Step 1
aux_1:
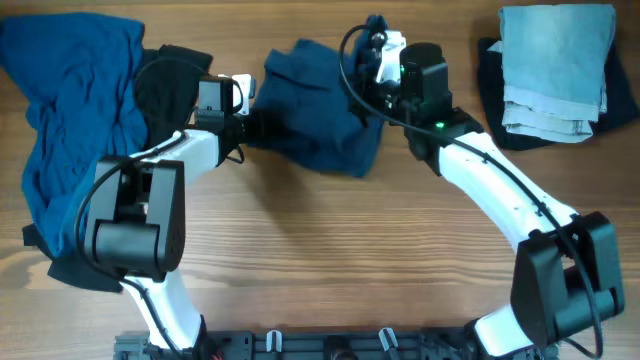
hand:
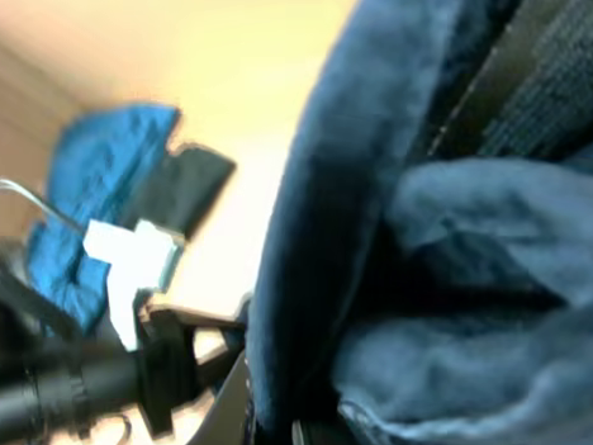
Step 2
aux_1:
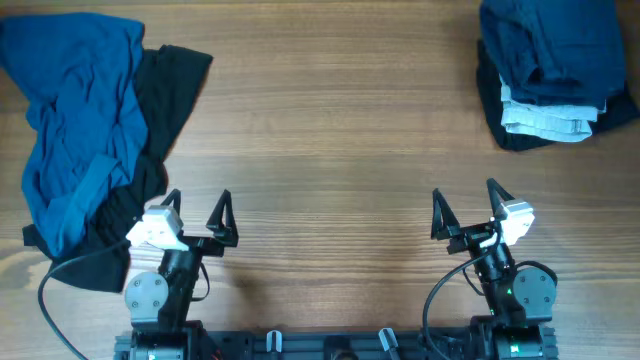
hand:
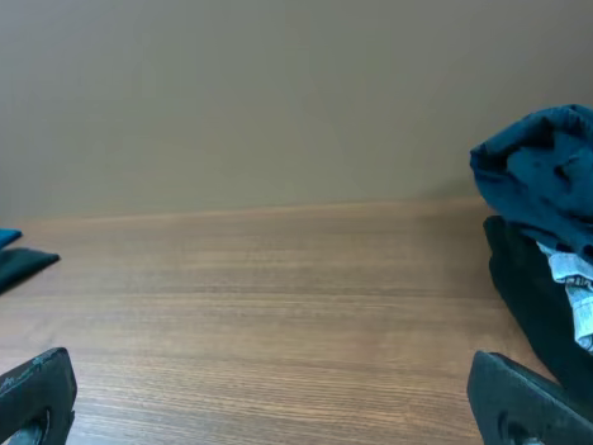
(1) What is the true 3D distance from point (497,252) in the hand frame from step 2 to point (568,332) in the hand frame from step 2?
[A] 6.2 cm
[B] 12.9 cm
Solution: B
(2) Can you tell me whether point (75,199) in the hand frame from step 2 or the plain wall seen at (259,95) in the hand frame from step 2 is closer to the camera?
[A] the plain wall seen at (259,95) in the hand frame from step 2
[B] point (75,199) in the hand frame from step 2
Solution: A
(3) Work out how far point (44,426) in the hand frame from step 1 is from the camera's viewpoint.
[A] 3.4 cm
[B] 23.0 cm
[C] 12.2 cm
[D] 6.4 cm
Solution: B
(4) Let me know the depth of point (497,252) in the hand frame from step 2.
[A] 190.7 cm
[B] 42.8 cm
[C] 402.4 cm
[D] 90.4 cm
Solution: B
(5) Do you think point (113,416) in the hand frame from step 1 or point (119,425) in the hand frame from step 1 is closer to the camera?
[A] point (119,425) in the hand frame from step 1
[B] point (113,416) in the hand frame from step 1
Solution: B
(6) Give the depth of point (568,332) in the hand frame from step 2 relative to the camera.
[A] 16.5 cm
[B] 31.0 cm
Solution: B
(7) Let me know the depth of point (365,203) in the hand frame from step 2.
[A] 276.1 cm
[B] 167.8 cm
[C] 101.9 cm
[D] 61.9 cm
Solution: D
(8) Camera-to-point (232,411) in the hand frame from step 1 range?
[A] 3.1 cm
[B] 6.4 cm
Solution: B
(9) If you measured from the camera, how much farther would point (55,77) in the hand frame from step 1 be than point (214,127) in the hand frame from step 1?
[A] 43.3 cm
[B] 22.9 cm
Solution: B
